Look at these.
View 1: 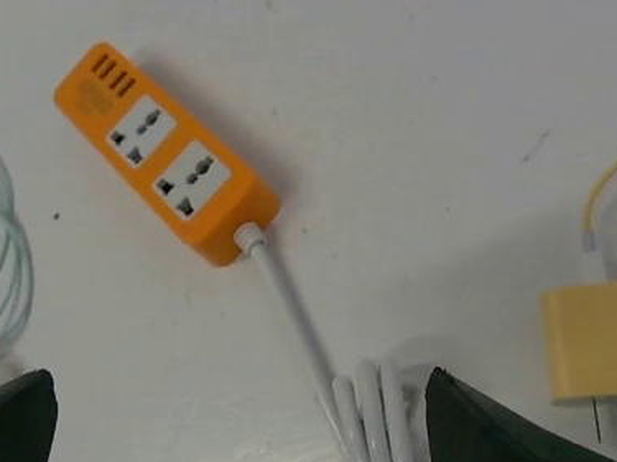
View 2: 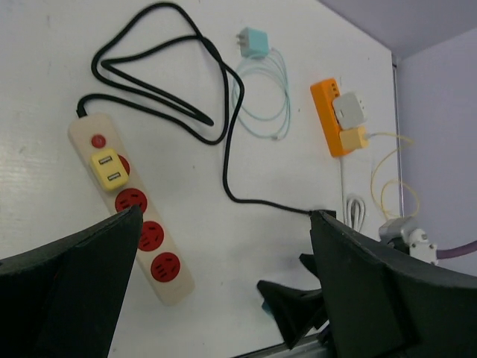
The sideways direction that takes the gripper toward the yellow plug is left.
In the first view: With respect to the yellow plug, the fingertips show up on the left side of the frame.
